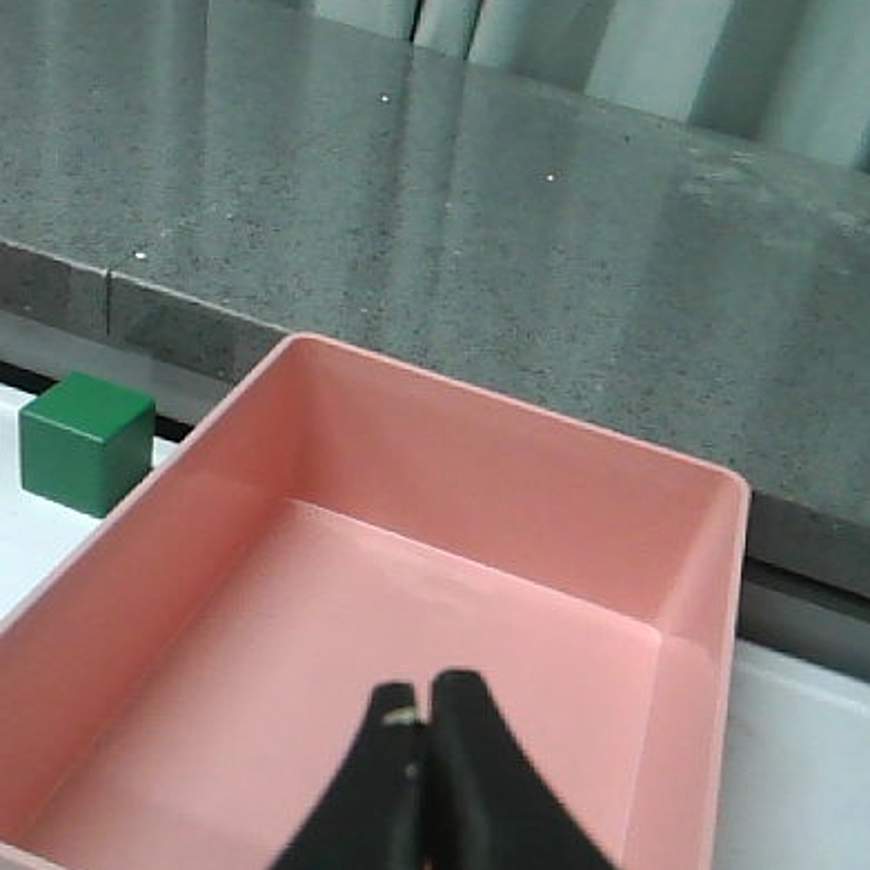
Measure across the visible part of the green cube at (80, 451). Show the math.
Actual span ≈ 6.7 cm
Edge pixels: (64, 503), (103, 381)
Span in pixels = √((103 − 64)² + (503 − 381)²) = 128 px
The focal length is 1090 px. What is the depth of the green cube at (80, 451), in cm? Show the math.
Depth = focal length × actual span ÷ span in pixels = 1090 × 6.7 ÷ 128 = 57.1 cm
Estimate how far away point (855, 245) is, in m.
0.89
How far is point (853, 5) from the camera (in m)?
1.03
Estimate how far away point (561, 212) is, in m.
0.81
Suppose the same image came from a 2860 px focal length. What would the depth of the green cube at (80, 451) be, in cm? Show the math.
Depth = focal length × actual span ÷ span in pixels = 2860 × 6.7 ÷ 128 = 149.7 cm
